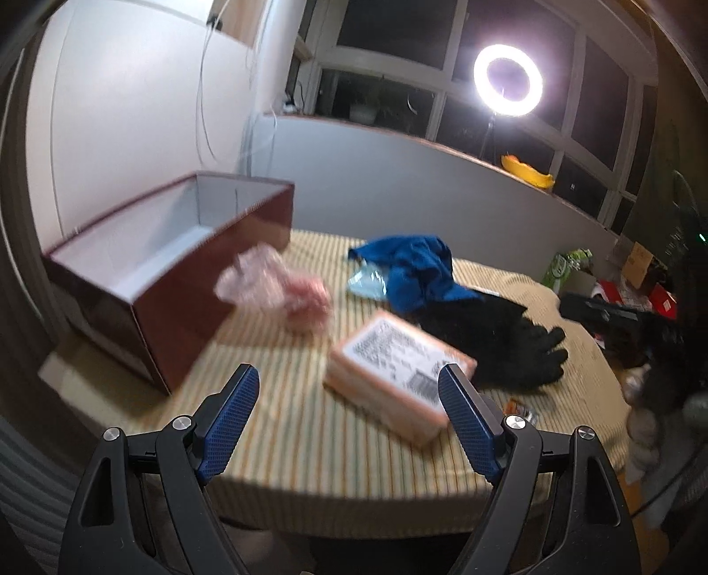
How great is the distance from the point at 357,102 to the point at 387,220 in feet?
2.732

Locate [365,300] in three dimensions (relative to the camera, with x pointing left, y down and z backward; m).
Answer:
(-0.020, 0.009, -0.346)

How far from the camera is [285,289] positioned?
0.256 m

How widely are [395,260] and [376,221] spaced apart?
47.5 cm

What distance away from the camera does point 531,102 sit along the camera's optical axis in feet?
2.029

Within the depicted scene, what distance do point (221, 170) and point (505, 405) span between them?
0.715 metres

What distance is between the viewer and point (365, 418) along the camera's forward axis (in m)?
0.212

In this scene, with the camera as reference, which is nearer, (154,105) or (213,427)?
(213,427)

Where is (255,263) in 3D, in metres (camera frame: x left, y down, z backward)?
(0.093, -0.029, -0.261)

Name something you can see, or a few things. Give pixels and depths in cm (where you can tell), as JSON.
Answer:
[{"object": "open dark-red box", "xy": [168, 251], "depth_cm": 34.9}, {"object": "light-blue pouch", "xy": [369, 283], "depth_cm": 35.4}, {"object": "ring light", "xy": [507, 79]}, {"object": "label", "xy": [398, 367], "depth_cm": 20.7}, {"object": "blue cloth", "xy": [413, 270], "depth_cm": 34.6}]

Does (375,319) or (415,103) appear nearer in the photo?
(375,319)

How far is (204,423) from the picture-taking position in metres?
0.071

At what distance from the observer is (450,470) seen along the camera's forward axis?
0.585 ft

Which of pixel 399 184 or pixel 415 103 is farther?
pixel 415 103

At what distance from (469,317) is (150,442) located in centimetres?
29.4

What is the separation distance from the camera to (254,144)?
679 millimetres

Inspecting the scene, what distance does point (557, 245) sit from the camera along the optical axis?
825mm

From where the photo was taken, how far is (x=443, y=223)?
80.8cm
